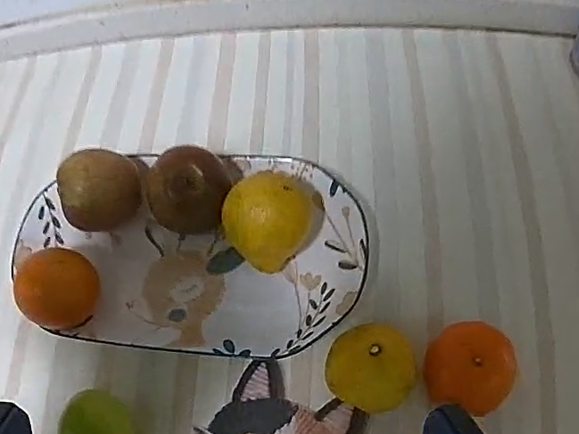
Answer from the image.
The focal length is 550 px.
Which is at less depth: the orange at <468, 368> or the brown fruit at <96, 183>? the orange
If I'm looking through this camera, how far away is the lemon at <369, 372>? 0.315 m
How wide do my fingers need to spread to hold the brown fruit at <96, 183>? 0.062 m
